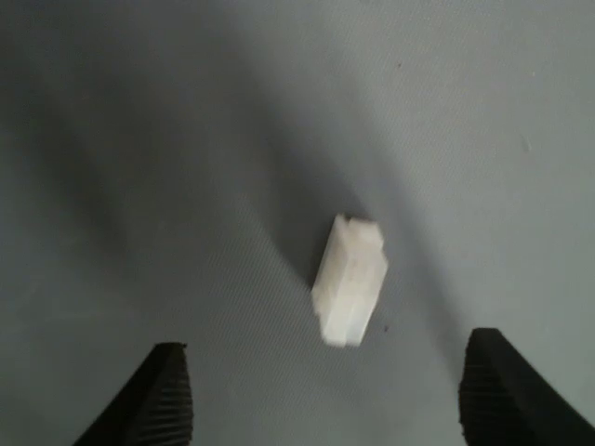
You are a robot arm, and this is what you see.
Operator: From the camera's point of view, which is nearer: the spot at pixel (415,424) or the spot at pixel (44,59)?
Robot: The spot at pixel (44,59)
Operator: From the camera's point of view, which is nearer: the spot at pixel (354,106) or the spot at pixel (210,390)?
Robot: The spot at pixel (354,106)
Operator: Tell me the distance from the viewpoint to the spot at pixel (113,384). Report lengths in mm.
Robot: 180 mm
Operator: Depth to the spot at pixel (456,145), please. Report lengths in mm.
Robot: 158 mm
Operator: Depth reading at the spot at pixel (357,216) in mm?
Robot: 163 mm
